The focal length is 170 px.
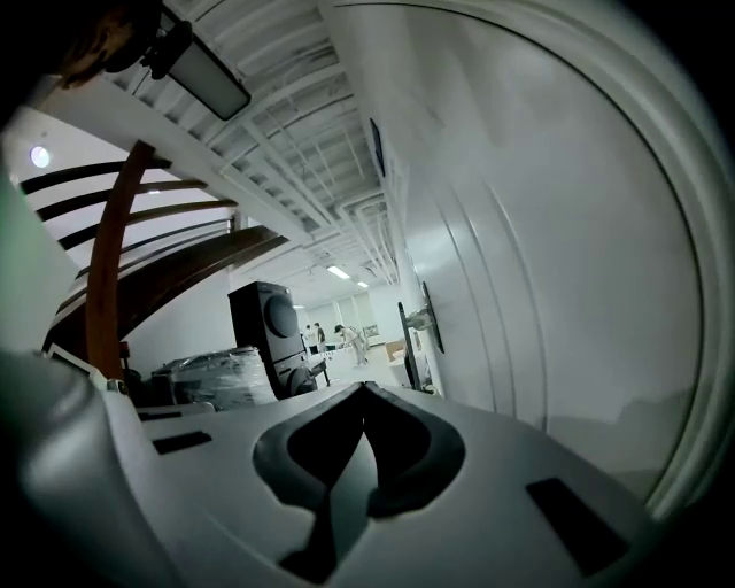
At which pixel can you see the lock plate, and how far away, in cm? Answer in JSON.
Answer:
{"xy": [436, 334], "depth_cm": 73.1}

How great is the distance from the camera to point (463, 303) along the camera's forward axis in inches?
14.33

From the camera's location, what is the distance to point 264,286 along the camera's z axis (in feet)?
5.498

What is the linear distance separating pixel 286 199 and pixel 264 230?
0.438m

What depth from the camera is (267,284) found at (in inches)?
67.37

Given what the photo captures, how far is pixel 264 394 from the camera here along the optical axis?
1.031m

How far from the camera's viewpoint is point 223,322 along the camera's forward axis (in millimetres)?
2220

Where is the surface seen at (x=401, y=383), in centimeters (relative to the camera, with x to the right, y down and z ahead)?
(60.2, 144.5, 271.6)

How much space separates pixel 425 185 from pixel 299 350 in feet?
6.607

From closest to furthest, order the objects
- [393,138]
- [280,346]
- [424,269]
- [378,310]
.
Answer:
[393,138] → [424,269] → [280,346] → [378,310]

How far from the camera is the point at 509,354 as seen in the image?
212 mm

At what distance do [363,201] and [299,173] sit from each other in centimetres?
72.0

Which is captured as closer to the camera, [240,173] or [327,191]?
[240,173]

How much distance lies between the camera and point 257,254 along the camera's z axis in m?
2.329

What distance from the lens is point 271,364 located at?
4.818ft

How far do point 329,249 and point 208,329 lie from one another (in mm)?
2469

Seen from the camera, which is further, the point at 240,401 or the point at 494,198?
the point at 240,401

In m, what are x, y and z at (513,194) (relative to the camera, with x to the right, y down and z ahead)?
(0.146, -0.101, 0.126)
